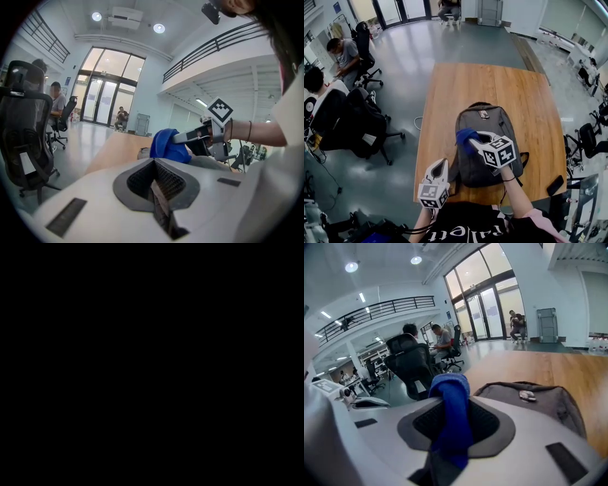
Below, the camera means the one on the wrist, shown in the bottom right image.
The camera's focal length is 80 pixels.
The spot at (x=474, y=367) or the spot at (x=453, y=331): which one is nearer the camera?
spot at (x=474, y=367)

How much farther than the spot at (x=500, y=375) is the spot at (x=507, y=346) from the camera? Give it in m.
2.24

What is the distance between the camera and the spot at (x=473, y=382)? Give it in m.
0.44

What's the depth to the spot at (x=498, y=306)? Give it in m.
2.81

In three-dimensional space, how far apart are the spot at (x=453, y=331) and the spot at (x=474, y=367)? Give it in m.
4.72

Guess how far the spot at (x=497, y=304) is from the lens. Give it in m.
2.78

